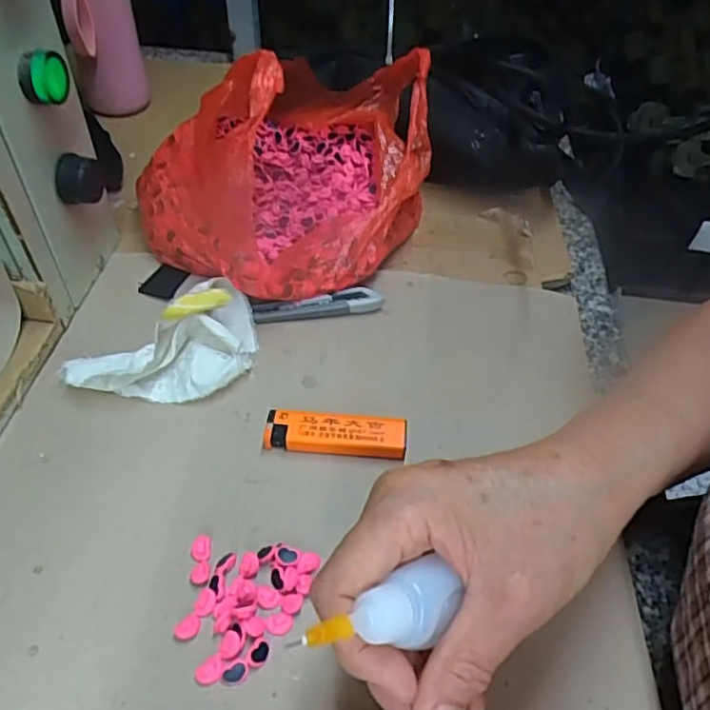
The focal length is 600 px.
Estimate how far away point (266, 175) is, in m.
0.36
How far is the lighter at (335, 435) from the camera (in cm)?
34.8
